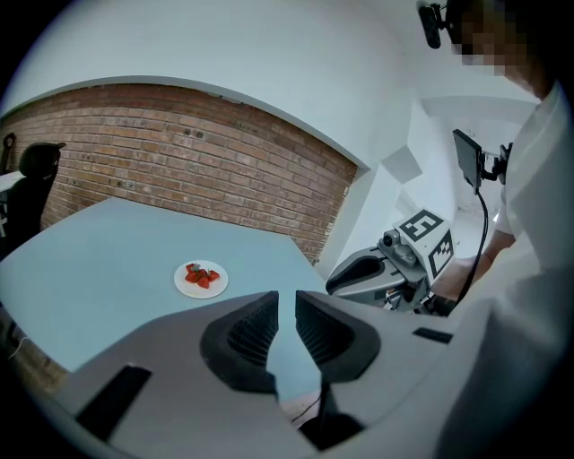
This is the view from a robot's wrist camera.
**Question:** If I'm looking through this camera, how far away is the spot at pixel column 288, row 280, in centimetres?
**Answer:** 49.7cm

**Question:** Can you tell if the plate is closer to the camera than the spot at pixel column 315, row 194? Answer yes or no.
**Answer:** yes

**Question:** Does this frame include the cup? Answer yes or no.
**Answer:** no

